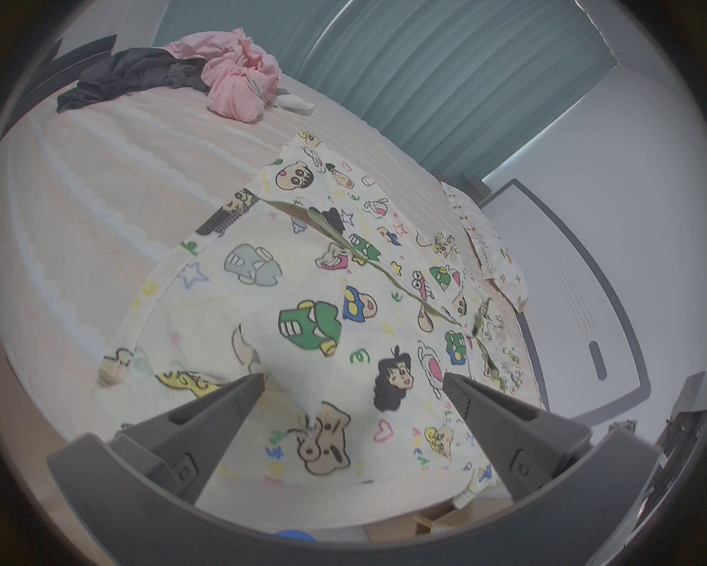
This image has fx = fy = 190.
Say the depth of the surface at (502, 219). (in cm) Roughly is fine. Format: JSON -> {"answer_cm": 101}
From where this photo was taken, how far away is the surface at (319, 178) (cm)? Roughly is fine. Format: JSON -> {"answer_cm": 24}
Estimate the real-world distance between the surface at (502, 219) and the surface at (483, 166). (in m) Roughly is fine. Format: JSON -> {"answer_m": 0.68}
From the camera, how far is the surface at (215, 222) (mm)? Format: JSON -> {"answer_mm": 132}
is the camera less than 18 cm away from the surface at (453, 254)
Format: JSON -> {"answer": false}
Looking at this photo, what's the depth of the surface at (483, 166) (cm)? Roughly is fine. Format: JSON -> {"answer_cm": 129}
